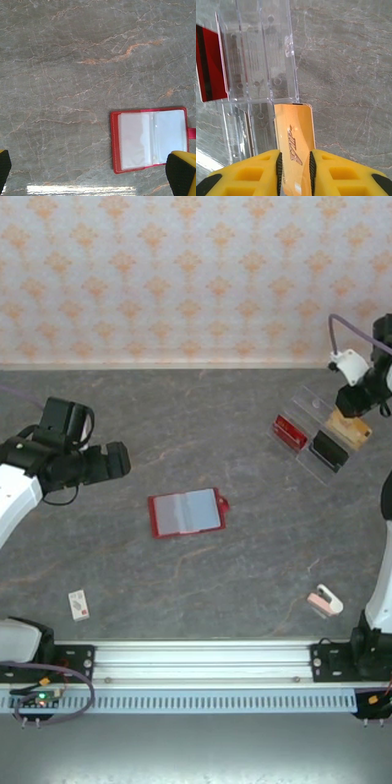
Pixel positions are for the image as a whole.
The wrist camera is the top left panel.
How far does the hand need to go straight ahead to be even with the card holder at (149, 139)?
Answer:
The card holder at (149, 139): 0.16 metres.
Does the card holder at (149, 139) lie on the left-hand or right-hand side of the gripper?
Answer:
It's right for the card holder at (149, 139).
